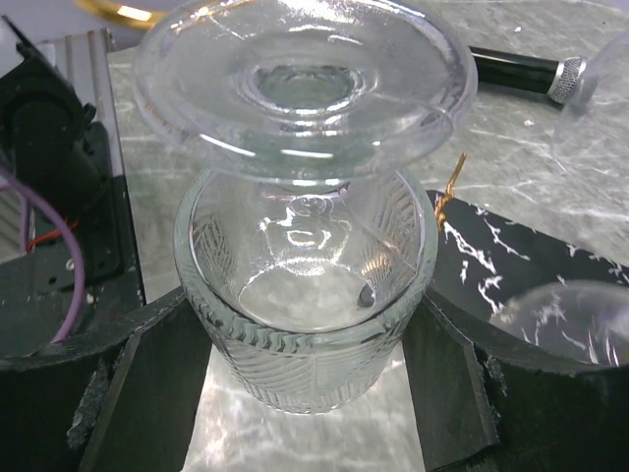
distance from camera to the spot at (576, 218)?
About 14.3 inches.

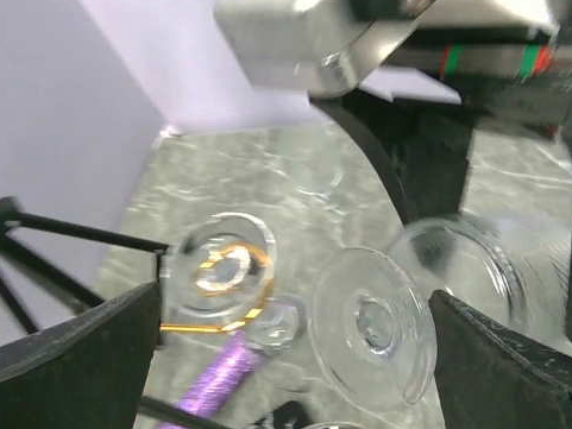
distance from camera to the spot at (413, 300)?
About 5.9 inches.

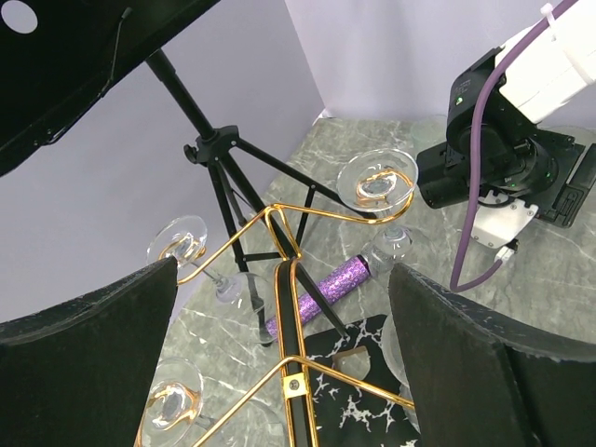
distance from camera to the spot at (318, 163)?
About 32.5 inches.

